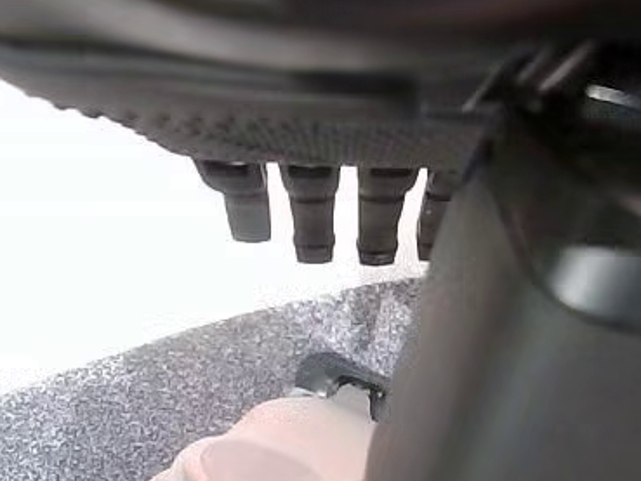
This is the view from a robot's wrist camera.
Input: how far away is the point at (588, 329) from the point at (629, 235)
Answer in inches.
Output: The direct distance between the point at (629, 235) and the point at (588, 329) works out to 0.4 inches.
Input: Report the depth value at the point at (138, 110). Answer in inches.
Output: The estimated depth of the point at (138, 110) from the camera is 2.6 inches.
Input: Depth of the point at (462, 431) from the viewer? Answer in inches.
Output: As far as I can tell, the point at (462, 431) is 2.4 inches from the camera.
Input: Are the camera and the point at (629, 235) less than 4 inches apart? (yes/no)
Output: Yes.
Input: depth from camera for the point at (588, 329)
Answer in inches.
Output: The photo places the point at (588, 329) at a depth of 2.0 inches.
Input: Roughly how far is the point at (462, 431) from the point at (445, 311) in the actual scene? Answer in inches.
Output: The distance separating the point at (462, 431) and the point at (445, 311) is roughly 0.6 inches.
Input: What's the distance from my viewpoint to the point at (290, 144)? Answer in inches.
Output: The camera sees the point at (290, 144) at a depth of 3.1 inches.
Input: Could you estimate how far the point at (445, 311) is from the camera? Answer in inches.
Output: The point at (445, 311) lies at roughly 2.5 inches from the camera.
